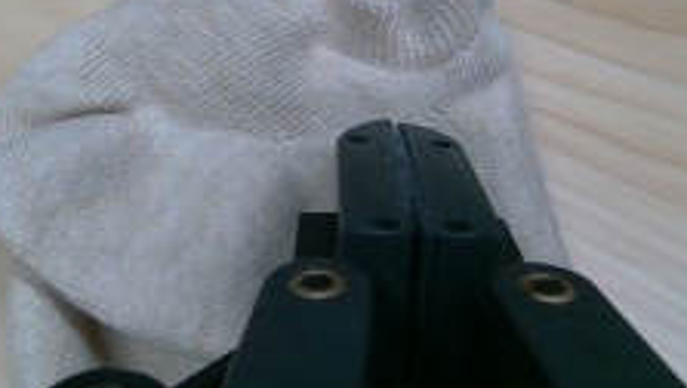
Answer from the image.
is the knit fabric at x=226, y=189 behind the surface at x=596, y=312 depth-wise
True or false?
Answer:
True
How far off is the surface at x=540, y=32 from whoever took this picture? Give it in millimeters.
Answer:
135 mm
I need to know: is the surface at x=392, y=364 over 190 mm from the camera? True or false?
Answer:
False
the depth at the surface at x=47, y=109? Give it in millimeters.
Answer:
97 mm
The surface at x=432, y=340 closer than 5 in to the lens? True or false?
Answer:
True
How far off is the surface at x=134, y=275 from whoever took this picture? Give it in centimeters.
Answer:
9.0 cm
